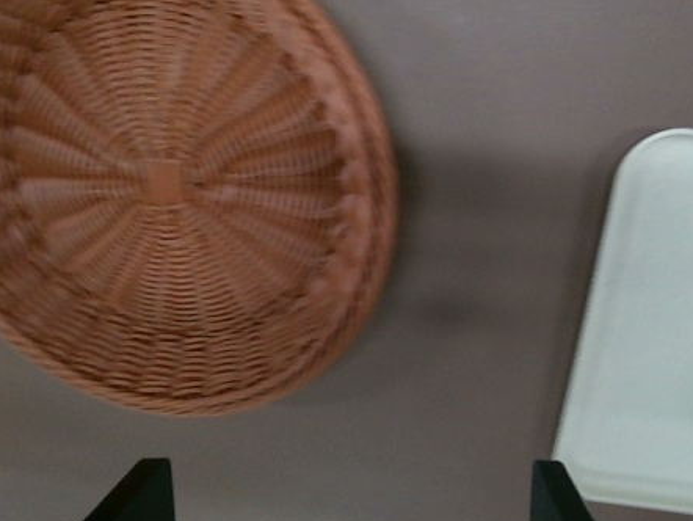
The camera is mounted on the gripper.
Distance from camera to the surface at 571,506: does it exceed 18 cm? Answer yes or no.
No
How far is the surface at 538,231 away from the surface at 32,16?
Looks like 32.4 cm.
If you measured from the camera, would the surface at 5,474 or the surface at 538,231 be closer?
The surface at 538,231 is nearer the lens.
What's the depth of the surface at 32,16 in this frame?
Roughly 36.7 cm from the viewpoint.
